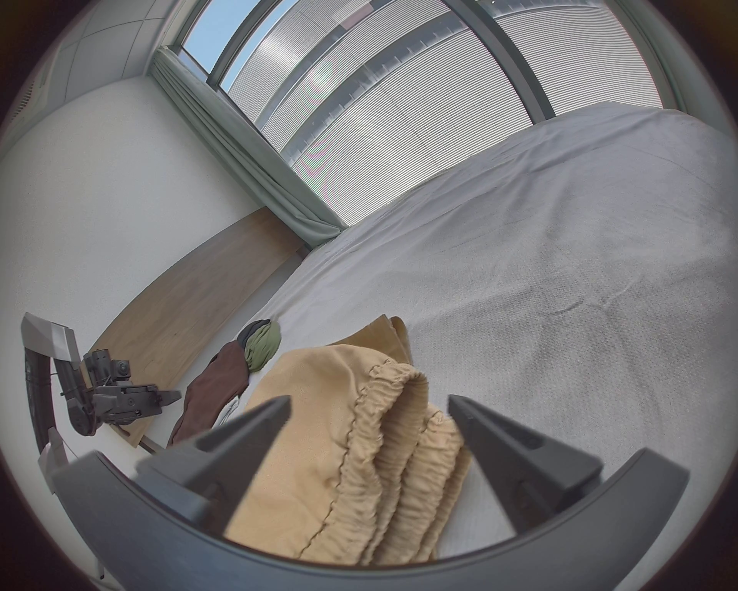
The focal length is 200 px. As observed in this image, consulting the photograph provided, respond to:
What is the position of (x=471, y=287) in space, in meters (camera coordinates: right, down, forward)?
(0.098, -0.009, 0.175)

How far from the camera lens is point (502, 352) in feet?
0.368

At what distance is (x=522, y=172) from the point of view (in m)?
0.275

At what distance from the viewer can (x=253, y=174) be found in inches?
40.09

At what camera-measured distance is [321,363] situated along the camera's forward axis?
6.26 inches

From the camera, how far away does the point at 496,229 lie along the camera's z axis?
8.44 inches

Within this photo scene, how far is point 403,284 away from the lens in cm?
26.1

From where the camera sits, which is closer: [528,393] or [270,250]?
[528,393]

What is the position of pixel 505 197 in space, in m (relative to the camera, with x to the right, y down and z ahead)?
(0.214, -0.153, 0.252)

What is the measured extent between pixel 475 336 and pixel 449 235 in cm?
19.3

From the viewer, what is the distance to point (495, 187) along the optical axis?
0.300m

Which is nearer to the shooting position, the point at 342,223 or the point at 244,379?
the point at 244,379

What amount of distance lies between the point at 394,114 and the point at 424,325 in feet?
3.762

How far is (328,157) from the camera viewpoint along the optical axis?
3.314ft

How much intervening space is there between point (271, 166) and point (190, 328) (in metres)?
0.999

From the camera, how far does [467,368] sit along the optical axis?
0.122 m

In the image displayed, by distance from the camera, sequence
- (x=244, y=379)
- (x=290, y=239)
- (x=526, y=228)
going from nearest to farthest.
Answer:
1. (x=526, y=228)
2. (x=244, y=379)
3. (x=290, y=239)

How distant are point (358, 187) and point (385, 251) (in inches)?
34.91

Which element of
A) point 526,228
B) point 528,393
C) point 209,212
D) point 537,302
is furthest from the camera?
point 209,212

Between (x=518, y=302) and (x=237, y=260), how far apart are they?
1.215 m

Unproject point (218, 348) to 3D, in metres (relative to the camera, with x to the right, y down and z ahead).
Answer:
(-0.701, 0.244, 0.782)

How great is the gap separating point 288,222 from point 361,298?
1107 mm
